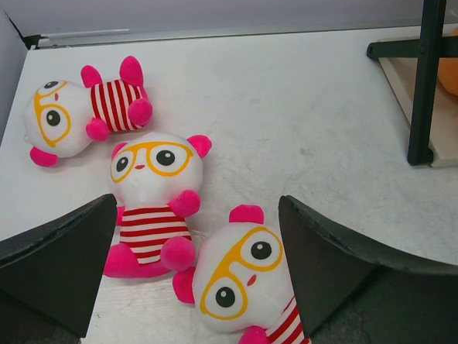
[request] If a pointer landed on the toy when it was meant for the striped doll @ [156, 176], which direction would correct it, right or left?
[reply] Right
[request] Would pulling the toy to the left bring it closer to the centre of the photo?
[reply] No
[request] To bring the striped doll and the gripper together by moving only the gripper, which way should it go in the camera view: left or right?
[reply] Left
